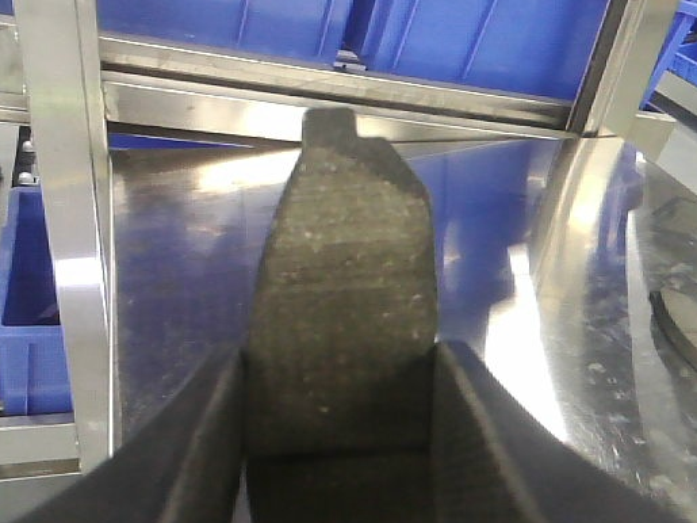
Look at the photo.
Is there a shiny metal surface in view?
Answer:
Yes, a shiny metal surface takes up much of the view.
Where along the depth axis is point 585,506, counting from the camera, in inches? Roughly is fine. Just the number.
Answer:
3
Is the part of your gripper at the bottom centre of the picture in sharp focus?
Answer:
No, it looks blurry, while the things further away are sharper.
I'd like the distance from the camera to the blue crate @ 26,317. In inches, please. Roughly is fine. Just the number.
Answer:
37
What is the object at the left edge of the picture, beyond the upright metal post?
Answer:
It is a blue plastic container, only partly in view.
